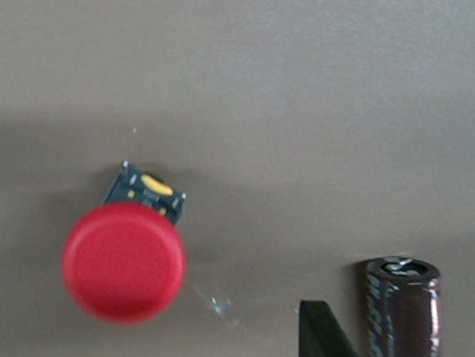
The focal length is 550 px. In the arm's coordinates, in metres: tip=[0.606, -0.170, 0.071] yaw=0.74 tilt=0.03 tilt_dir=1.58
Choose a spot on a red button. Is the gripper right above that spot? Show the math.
Red button: at (123, 260)
Spot straight below the gripper: (141, 295)
Offset right in the picture ~ -0.005 m
Offset up in the picture ~ 0.012 m
Picture right, in the arm's axes = (cos(yaw), sin(yaw)) = (cos(0.74), sin(0.74)) = (0.738, 0.674)
Picture up, in the arm's axes = (-sin(yaw), cos(yaw)) = (-0.674, 0.738)
Move = offset right * picture right + offset up * picture up = -0.005 * (0.738, 0.674) + 0.012 * (-0.674, 0.738) = (-0.012, 0.005) m
Target = tip + move = (0.606, -0.170) + (-0.012, 0.005) = (0.594, -0.165) m
Length of the move = sqrt((-0.012)**2 + 0.005**2) = 0.013 m
Lined up (within 0.02 m)? 0.013 < 0.02, so yes
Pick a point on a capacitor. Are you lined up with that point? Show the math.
Capacitor: at (403, 315)
Spot straight below the gripper: (141, 295)
Offset right in the picture ~ 0.108 m
Offset up in the picture ~ -0.033 m
Picture right, in the arm's axes = (cos(yaw), sin(yaw)) = (cos(0.74), sin(0.74)) = (0.738, 0.674)
Picture up, in the arm's axes = (-sin(yaw), cos(yaw)) = (-0.674, 0.738)
Move = offset right * picture right + offset up * picture up = 0.108 * (0.738, 0.674) + (-0.033) * (-0.674, 0.738) = (0.102, 0.048) m
Target = tip + move = (0.606, -0.170) + (0.102, 0.048) = (0.708, -0.122) m
Length of the move = sqrt(0.102**2 + 0.048**2) = 0.113 m
Lined up (within 0.02 m)? 0.113 >= 0.02, so no
